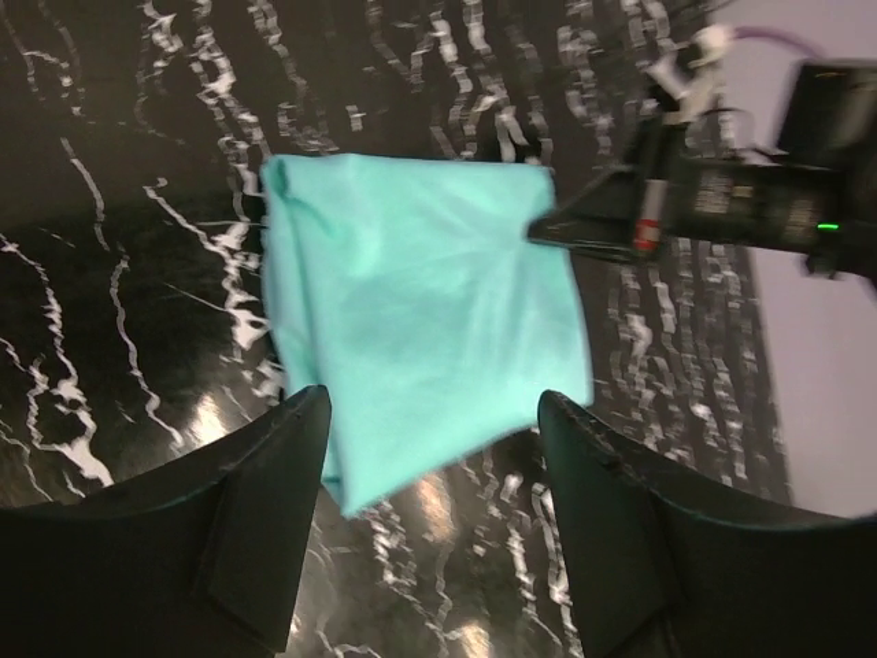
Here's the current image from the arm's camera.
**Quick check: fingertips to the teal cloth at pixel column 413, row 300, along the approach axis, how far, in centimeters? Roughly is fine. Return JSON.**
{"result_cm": 15}

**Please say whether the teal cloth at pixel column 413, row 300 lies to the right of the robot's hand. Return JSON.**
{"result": false}

